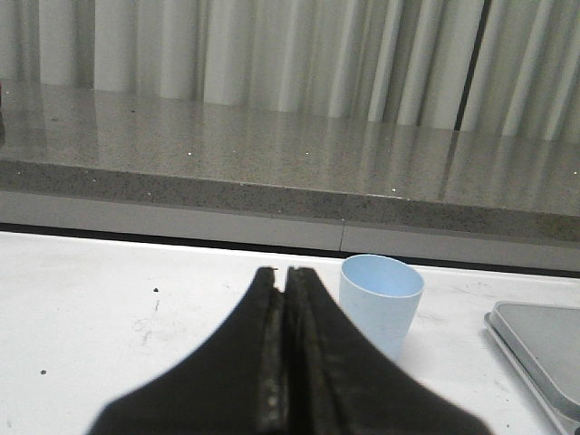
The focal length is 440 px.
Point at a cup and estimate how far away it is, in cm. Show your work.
Location: (383, 308)
Endpoints: (338, 288), (412, 316)
Size in pixels = sqrt((412 - 338)^2 + (316 - 288)^2) = 79 px
Real size ≈ 6.7 cm
Depth = focal length * real size / size in pixels = 440 * 6.7 / 79 = 37.3 cm
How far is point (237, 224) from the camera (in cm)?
59.5
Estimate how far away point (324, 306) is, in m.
0.098
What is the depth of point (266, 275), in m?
0.119
